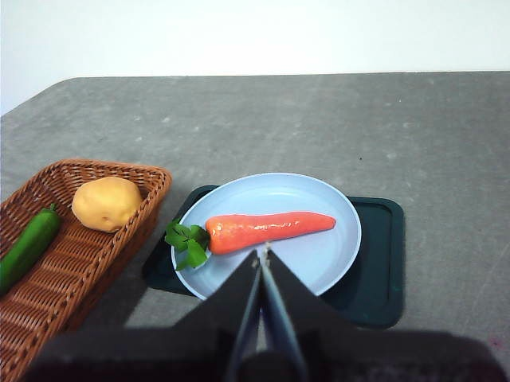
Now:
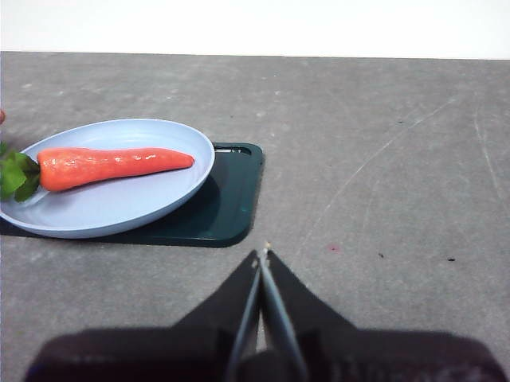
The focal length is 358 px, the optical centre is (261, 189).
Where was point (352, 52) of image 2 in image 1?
[487, 66]
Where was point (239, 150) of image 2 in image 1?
[377, 206]
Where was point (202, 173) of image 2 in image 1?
[348, 243]
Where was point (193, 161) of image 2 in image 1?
[335, 222]
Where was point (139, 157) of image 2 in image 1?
[288, 224]
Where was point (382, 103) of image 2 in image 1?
out of view
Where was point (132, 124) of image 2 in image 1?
[273, 178]
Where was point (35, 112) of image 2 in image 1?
[180, 153]
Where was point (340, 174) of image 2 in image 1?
[493, 243]
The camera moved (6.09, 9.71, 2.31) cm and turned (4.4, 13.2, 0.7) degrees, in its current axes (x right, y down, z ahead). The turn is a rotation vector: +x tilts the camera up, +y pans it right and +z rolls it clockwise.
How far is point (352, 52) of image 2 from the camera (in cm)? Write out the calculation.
Match in image 1: (487, 66)
Lens distortion: small
Without the rotation = (487, 66) rotated by (-4.4, -13.2, -0.7) degrees = (380, 105)
Disparity in y = 105 - 52 = 53 px
Pixels from centre = 105 - 189 = -84 px
Depth = (focal length * move down - pixels from centre * move ahead) / disparity = (358 * 9.71 - (-84) * 2.31) / 53 = (3476.18 - (-194.04)) / 53 = 3670.22 / 53 = 69.2 cm
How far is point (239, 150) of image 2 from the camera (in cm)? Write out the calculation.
Match in image 1: (377, 206)
Lens distortion: small
Without the rotation = (377, 206) rotated by (-4.4, -13.2, -0.7) degrees = (292, 232)
Disparity in y = 232 - 150 = 82 px
Pixels from centre = 232 - 189 = 43 px
Depth = (focal length * move down - pixels from centre * move ahead) / disparity = (358 * 9.71 - 43 * 2.31) / 82 = (3476.18 - 99.33) / 82 = 3376.85 / 82 = 41.2 cm
